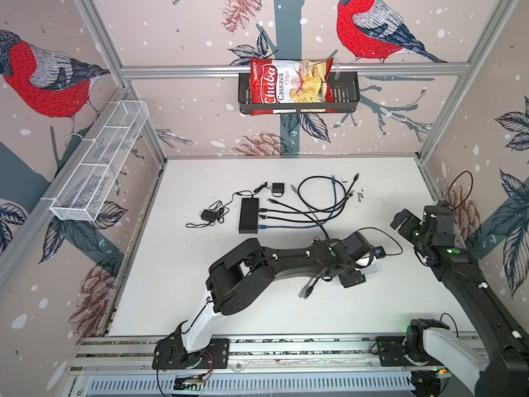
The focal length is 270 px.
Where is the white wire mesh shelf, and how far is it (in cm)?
(100, 160), 80.8 cm
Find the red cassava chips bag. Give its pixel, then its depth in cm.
(270, 80), 90.7 cm
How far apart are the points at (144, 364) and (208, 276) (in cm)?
41.2
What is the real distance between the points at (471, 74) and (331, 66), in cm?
50.2
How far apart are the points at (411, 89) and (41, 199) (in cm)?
120.4
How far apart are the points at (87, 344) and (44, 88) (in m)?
0.70
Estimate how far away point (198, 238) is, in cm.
99.1
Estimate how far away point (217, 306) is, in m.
0.50
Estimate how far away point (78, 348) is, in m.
0.76
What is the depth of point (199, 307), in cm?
57.1
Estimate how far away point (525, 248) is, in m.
0.76
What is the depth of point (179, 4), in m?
0.83
